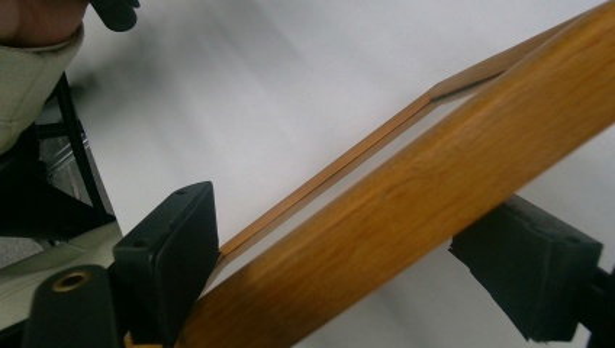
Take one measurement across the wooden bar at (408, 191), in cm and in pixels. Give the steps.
Real size ≈ 2.0 cm
Edge pixels: (387, 161), (444, 240)
Size in the image = √((444 − 387)² + (240 − 161)²) = 97 px
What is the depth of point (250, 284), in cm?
6.8
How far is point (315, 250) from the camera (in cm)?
6.5
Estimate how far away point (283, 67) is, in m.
0.23
